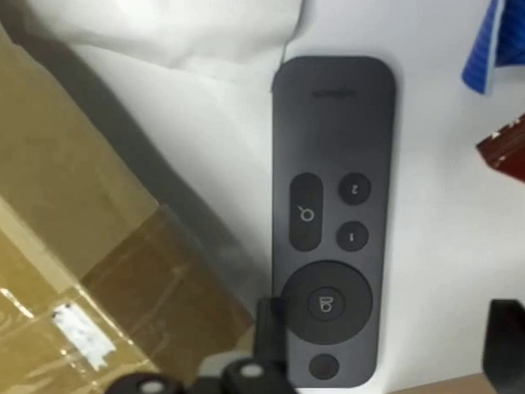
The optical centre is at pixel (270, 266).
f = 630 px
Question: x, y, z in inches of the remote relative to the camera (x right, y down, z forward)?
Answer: [1.0, -2.0, 9.5]

